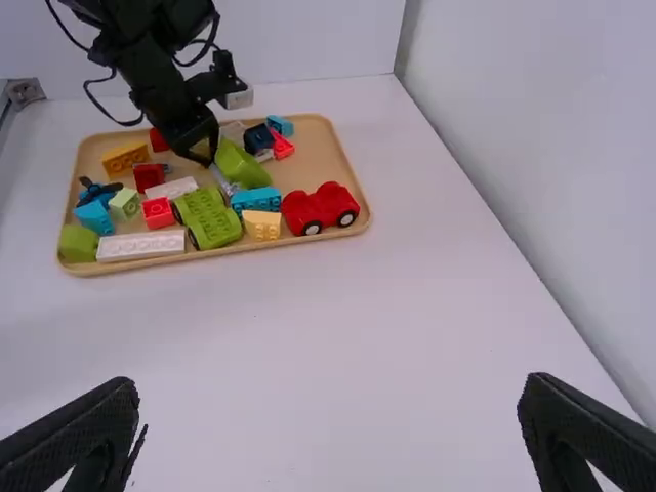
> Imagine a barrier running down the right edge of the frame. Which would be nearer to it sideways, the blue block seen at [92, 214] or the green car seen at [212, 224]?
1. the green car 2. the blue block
1
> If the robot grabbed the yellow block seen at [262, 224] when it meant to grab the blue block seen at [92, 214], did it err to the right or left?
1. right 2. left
1
